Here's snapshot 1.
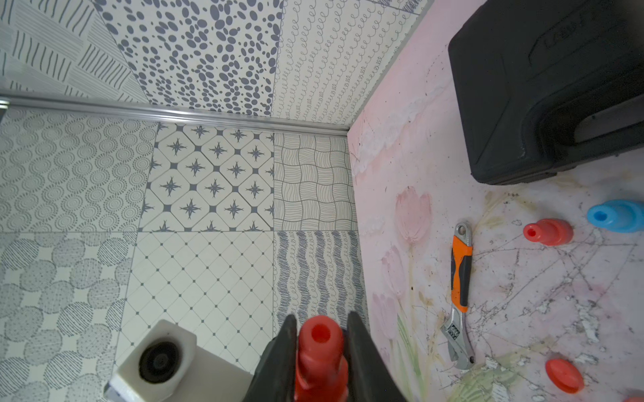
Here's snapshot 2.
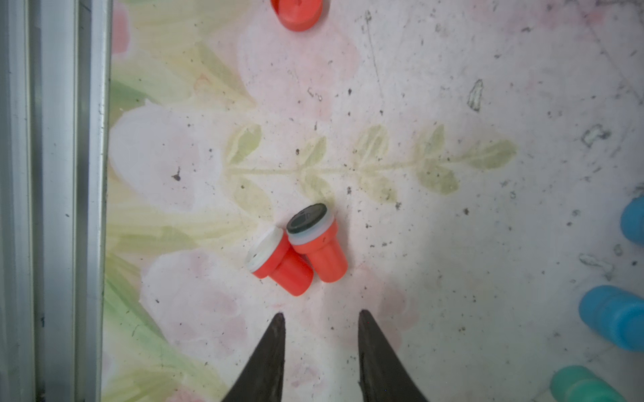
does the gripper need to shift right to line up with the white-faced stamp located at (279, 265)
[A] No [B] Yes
A
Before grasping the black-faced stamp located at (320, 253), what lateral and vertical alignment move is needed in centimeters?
0.0 cm to the right / 1.3 cm up
